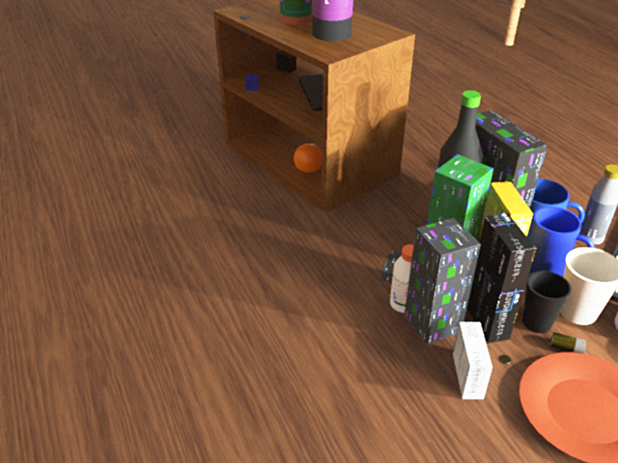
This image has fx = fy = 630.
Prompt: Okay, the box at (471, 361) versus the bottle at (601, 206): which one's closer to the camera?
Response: The box.

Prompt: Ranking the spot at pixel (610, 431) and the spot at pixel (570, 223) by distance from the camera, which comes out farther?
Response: The spot at pixel (570, 223).

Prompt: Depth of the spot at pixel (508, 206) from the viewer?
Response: 103.8 centimeters.

